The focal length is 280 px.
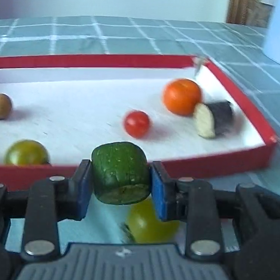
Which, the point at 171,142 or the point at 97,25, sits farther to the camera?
the point at 97,25

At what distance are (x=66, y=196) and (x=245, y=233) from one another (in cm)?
6.2

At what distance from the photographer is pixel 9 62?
0.310 m

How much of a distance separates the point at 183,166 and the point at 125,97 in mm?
140

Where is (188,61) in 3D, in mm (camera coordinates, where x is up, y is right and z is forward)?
(106, 68, 373)

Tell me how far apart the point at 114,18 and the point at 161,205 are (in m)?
0.598

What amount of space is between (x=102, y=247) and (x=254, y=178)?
8.37 inches

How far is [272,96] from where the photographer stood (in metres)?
0.381

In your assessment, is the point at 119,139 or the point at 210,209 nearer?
the point at 210,209

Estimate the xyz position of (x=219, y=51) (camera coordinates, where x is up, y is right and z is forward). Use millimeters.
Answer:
(165, 154, 506)

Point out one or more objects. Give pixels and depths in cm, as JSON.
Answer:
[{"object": "green cucumber chunk", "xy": [120, 177], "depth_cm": 13.2}, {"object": "red cherry tomato", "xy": [137, 124], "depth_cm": 26.1}, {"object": "tray", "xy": [11, 178], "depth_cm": 18.2}, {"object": "green tomato", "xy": [27, 153], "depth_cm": 19.2}]

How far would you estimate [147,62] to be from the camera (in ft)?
1.173

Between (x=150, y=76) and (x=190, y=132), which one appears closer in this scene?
(x=190, y=132)

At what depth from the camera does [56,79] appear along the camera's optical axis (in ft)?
1.093

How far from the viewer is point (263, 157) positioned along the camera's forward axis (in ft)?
0.788

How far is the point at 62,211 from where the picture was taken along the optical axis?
0.098 metres

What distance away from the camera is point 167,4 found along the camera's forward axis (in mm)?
1053

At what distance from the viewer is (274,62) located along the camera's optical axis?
51.3cm
